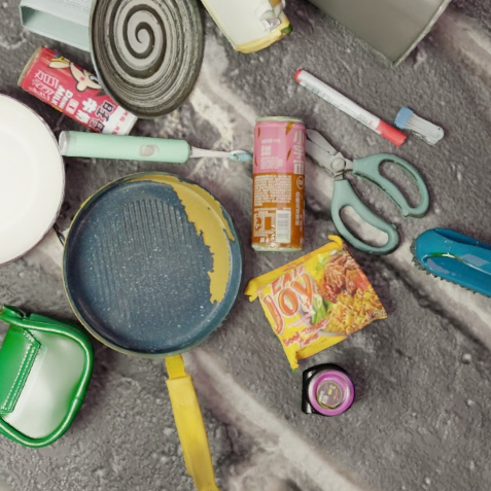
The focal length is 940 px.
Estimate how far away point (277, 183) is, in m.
1.01
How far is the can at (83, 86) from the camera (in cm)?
103.9
